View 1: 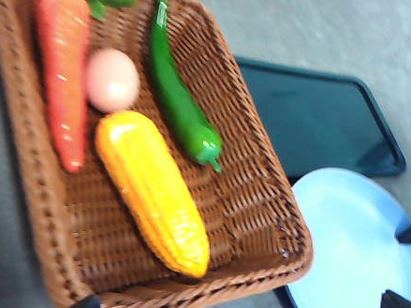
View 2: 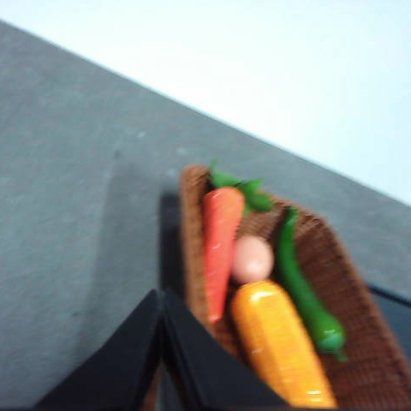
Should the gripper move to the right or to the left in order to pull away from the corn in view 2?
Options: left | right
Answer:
left
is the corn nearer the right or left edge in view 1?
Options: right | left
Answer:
left
